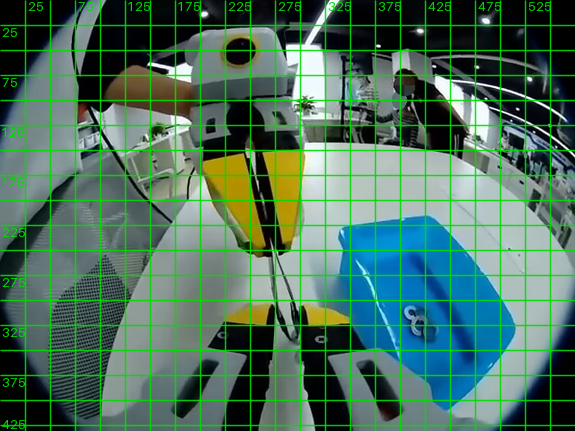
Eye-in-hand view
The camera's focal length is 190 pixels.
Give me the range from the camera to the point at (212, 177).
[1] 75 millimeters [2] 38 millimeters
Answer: 1
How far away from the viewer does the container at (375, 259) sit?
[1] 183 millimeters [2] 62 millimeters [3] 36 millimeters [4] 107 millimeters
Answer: 1
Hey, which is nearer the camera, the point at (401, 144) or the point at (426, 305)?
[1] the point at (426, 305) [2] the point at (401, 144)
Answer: 1
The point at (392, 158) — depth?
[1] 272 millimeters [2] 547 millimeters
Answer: 2
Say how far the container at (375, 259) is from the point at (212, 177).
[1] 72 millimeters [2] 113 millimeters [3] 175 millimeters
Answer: 3
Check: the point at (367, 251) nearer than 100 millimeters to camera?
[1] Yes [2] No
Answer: 2
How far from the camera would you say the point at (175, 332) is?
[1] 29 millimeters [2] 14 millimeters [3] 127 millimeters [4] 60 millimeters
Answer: 3
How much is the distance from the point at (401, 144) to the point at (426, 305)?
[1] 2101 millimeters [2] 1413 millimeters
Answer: 1
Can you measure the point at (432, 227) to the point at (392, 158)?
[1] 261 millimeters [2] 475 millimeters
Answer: 2
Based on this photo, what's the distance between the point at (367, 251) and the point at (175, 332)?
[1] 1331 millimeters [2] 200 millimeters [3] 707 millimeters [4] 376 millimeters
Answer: 2
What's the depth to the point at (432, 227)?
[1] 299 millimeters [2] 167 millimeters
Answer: 2
